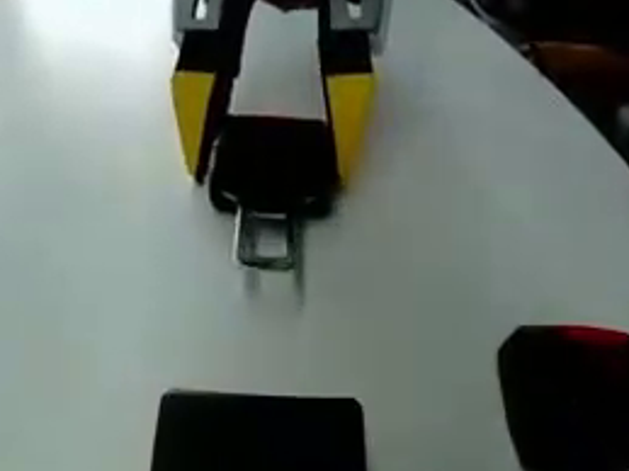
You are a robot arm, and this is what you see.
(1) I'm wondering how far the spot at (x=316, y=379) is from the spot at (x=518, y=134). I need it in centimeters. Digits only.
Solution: 21.9
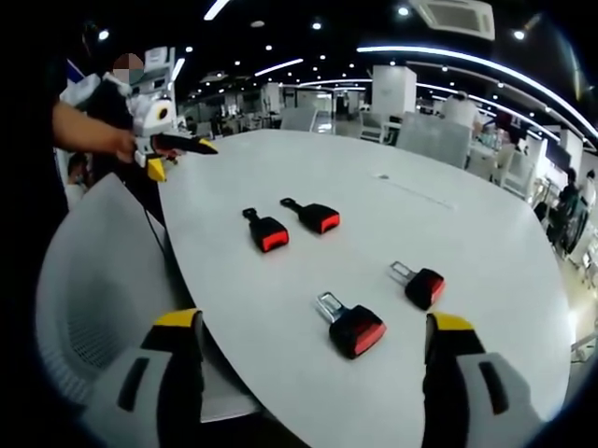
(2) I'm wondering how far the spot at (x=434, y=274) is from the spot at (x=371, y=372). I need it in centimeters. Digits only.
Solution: 15.2
